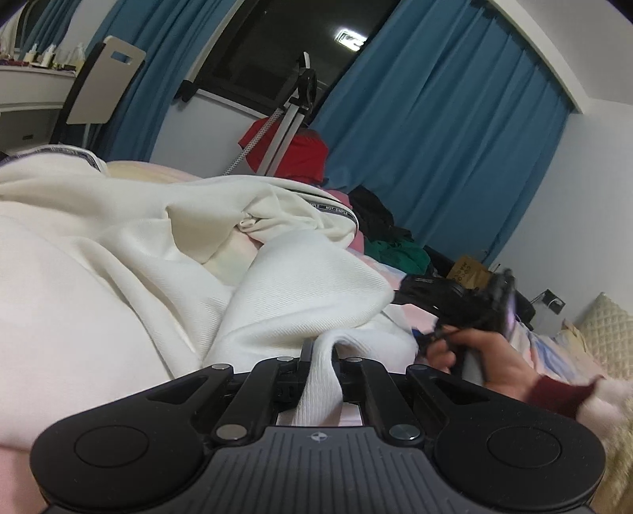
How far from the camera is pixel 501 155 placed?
1828 mm

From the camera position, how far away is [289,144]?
1376 millimetres

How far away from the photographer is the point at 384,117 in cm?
168.5

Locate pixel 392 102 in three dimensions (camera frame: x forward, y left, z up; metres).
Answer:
(1.640, -0.450, 1.064)

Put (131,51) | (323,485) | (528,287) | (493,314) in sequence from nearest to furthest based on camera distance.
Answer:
(323,485)
(493,314)
(131,51)
(528,287)

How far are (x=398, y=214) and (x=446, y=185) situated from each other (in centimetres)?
42.1

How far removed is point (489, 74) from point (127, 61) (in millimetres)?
2208

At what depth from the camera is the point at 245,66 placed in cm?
158.0

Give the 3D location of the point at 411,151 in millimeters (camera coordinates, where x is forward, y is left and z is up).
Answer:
(1811, -597, 789)

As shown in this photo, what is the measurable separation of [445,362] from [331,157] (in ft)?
5.301

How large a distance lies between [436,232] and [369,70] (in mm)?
1211

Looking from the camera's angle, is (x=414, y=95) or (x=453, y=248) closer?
(x=414, y=95)

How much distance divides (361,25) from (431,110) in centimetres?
75.1

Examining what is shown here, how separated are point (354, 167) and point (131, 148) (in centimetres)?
143.9

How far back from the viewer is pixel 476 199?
1.981 meters

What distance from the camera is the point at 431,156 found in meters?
1.824

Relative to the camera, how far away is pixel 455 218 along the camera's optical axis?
203.1cm

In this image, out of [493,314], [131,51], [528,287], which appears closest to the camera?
[493,314]

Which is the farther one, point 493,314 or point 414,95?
point 414,95

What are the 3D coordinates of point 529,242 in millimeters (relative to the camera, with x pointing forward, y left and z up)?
(1953, -1647, 222)

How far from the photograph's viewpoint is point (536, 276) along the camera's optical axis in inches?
71.62

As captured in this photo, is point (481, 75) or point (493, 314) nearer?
point (493, 314)

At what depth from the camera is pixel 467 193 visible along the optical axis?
195.0 centimetres
